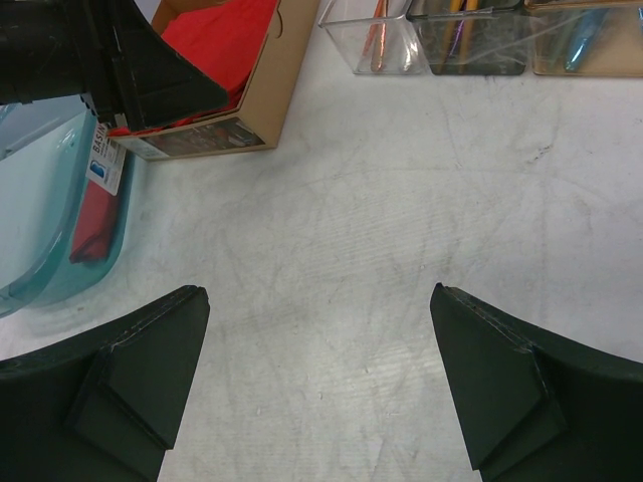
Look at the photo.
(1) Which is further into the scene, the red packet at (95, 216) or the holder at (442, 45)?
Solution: The red packet.
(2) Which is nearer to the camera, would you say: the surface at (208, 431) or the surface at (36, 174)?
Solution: The surface at (208, 431).
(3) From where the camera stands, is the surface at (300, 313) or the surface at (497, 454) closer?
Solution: The surface at (497, 454).
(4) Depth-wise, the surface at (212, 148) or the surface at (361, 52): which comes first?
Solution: The surface at (361, 52).
